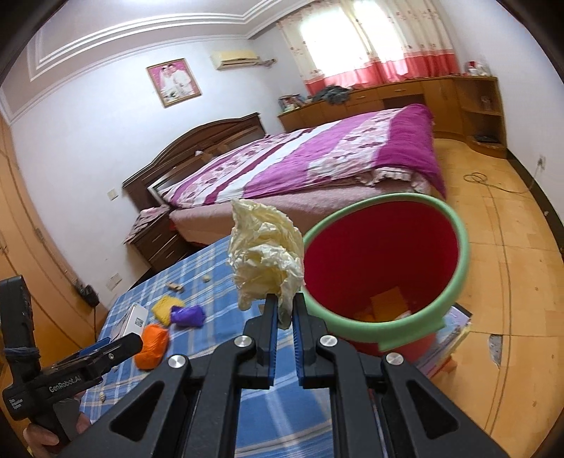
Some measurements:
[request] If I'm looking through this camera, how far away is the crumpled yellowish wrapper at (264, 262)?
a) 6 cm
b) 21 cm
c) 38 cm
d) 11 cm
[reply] d
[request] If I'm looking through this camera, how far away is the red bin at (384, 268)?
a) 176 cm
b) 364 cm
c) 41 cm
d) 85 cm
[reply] c
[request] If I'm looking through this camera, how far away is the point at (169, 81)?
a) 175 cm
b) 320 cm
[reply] a
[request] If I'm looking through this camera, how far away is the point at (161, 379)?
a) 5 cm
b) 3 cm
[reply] a
